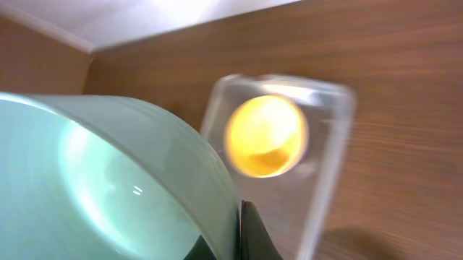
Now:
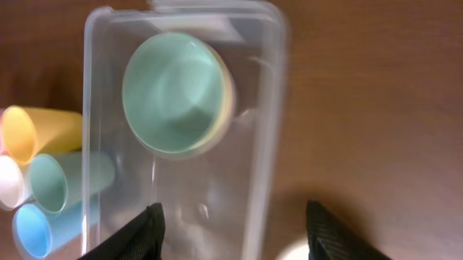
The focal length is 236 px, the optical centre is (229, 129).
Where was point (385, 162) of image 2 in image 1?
[430, 219]
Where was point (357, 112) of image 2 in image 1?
[406, 173]
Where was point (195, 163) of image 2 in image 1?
[267, 191]
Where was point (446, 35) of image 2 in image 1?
out of view
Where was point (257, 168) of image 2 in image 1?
[317, 204]
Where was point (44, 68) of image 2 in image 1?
[172, 105]
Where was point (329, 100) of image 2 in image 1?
[383, 160]
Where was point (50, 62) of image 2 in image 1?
[177, 102]
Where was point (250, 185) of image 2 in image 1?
[309, 216]
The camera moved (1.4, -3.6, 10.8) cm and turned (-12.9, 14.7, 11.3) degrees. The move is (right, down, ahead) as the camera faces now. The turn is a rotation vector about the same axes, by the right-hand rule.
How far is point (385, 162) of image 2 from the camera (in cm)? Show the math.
In image 1: (430, 219)
Lens distortion: small
With the camera's turn undone = (430, 219) rotated by (12.9, -14.7, -11.3) degrees = (344, 126)
Shift in x = 344 - 385 = -41 px
Pixels from centre = 344 - 229 = 115 px
Depth = (focal length · move right - pixels from centre · move ahead) / shift = (236 · 1.4 - 115 · 10.8) / (-41) = (330.4 - 1242) / (-41) = -911.6 / (-41) = 22.2 cm
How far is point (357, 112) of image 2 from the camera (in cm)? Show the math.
In image 1: (406, 173)
Lens distortion: small
With the camera's turn undone = (406, 173) rotated by (12.9, -14.7, -11.3) degrees = (325, 92)
Shift in x = 325 - 357 = -32 px
Pixels from centre = 325 - 229 = 96 px
Depth = (focal length · move right - pixels from centre · move ahead) / shift = (236 · 1.4 - 96 · 10.8) / (-32) = (330.4 - 1036.8) / (-32) = -706.4 / (-32) = 22.1 cm
